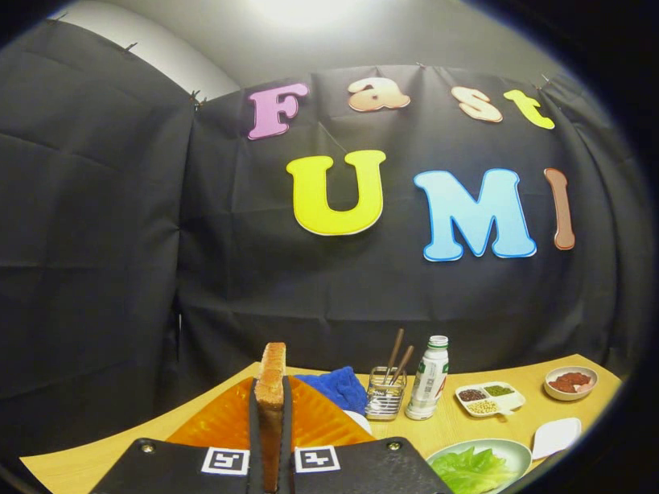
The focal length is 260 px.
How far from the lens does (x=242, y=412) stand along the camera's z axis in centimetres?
8.5

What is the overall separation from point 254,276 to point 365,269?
0.361 metres

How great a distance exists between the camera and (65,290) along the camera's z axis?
0.442 m

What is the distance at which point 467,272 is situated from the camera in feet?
2.174

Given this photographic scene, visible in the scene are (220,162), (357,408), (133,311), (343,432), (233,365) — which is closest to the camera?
(343,432)

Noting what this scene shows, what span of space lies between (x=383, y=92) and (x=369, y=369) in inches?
42.85

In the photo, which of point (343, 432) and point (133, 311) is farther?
point (133, 311)

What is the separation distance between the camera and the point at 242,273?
84.6cm

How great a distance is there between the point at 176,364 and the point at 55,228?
782 mm

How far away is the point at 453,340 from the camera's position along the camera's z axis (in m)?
0.641

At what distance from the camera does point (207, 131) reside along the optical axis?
0.997 meters

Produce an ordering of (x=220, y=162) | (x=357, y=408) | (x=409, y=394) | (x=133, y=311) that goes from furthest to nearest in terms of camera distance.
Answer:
(x=220, y=162) > (x=133, y=311) > (x=409, y=394) > (x=357, y=408)

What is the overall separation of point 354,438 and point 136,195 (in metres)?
0.990

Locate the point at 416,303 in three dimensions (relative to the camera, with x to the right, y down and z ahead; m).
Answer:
(0.247, 0.171, 0.690)

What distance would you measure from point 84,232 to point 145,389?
2.263ft

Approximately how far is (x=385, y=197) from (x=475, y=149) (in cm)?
38.3

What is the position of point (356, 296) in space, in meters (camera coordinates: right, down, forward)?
(0.081, 0.159, 0.739)

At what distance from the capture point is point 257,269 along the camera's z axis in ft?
2.741

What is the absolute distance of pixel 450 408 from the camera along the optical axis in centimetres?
42.5

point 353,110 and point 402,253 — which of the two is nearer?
point 402,253

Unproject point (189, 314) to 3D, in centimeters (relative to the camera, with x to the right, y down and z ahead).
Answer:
(-53.5, 29.4, 88.2)

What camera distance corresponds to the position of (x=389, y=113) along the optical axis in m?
0.812
